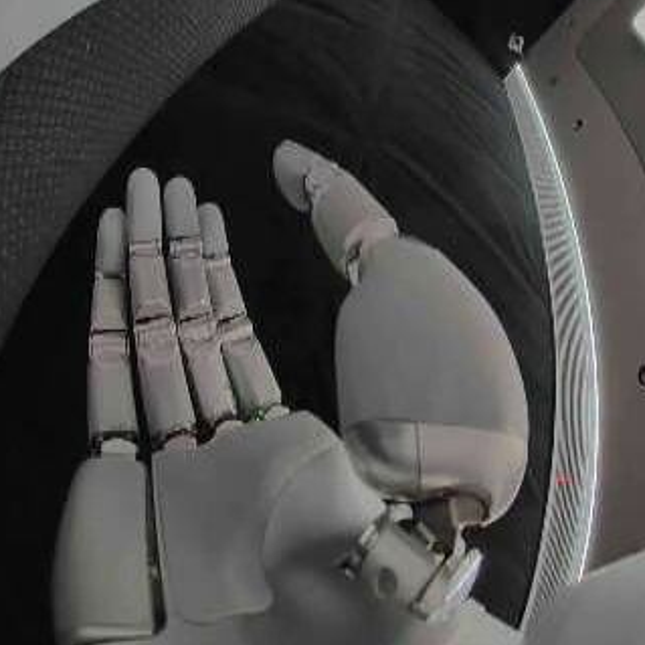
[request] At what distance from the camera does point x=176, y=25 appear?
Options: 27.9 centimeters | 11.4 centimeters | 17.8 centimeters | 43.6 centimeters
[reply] 17.8 centimeters
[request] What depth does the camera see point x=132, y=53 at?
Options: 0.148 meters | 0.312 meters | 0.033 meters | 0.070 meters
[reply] 0.148 meters
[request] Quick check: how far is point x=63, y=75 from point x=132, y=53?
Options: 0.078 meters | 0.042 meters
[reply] 0.078 meters
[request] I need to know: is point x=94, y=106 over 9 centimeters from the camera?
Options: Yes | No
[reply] Yes
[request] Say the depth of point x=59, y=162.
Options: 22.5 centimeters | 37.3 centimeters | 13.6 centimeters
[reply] 13.6 centimeters
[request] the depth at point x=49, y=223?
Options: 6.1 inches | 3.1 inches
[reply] 6.1 inches
